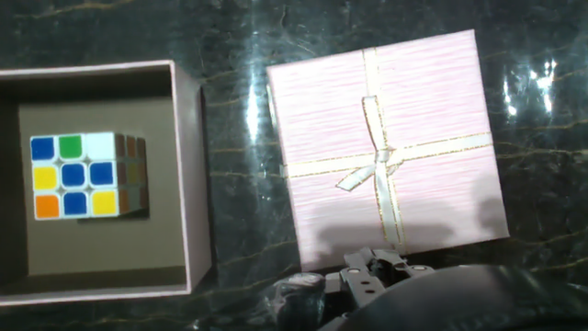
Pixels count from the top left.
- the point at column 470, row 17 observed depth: 33.0 cm
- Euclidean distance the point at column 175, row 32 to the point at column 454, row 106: 22.0 cm
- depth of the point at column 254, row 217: 33.1 cm
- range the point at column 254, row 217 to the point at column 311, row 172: 6.6 cm
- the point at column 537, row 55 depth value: 33.0 cm
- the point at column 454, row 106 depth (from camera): 29.9 cm
